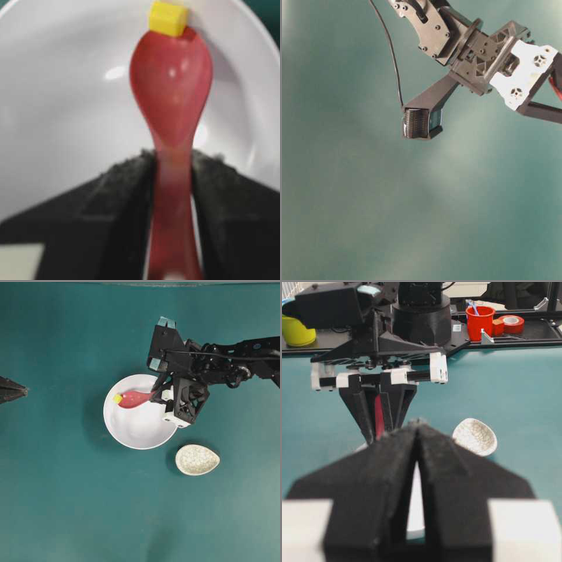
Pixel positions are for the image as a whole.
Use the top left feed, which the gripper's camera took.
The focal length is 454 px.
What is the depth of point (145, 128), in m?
0.247
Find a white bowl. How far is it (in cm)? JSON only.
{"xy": [44, 132], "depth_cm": 23.7}
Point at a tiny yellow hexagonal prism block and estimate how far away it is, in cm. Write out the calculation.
Position in the image: (168, 17)
Edges: (150, 13), (187, 22)
Apparent size = √((187 - 150)² + (22 - 13)²) = 38 px
Physical size ≈ 1.6 cm
Depth = focal length · physical size / apparent size = 454 · 1.6 / 38 = 19.1 cm
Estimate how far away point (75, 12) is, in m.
0.217
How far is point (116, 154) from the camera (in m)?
0.250
